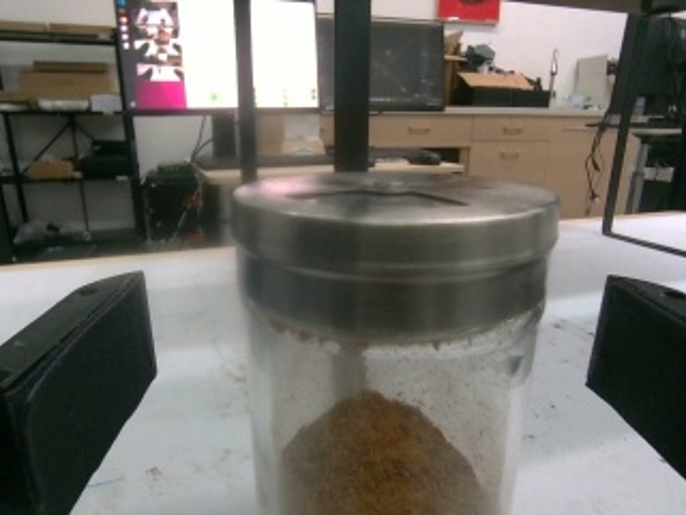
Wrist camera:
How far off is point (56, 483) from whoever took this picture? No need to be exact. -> approx. 61 mm
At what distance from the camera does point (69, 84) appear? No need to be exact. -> approx. 2440 mm
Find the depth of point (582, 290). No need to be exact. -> approx. 321 mm
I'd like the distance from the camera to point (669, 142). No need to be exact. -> approx. 2036 mm
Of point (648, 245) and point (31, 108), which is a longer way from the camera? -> point (31, 108)
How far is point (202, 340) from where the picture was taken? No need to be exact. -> approx. 241 mm
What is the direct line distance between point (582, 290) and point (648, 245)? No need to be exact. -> approx. 167 mm
